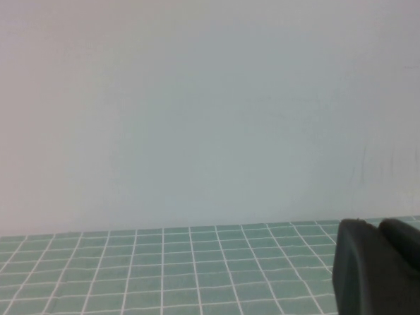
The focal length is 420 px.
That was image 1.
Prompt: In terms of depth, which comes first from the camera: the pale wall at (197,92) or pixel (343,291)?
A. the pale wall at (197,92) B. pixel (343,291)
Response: B. pixel (343,291)

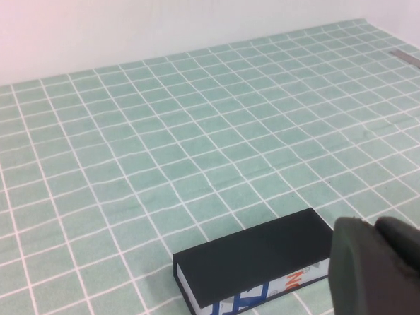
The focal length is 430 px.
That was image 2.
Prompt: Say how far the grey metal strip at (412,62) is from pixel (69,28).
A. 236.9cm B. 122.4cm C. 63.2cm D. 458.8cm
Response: C. 63.2cm

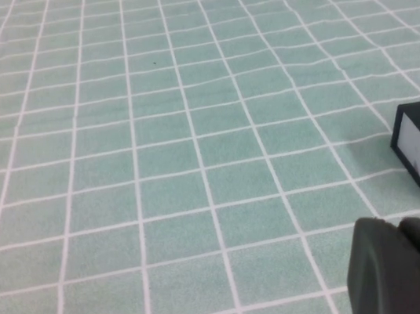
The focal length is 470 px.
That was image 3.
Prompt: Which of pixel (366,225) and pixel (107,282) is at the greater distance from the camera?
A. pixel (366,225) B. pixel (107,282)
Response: B. pixel (107,282)

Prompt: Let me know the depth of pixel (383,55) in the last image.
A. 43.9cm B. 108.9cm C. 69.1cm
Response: A. 43.9cm

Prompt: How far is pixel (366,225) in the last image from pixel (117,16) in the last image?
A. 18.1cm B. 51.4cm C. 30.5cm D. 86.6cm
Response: B. 51.4cm

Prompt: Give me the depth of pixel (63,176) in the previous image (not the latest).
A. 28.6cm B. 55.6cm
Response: B. 55.6cm

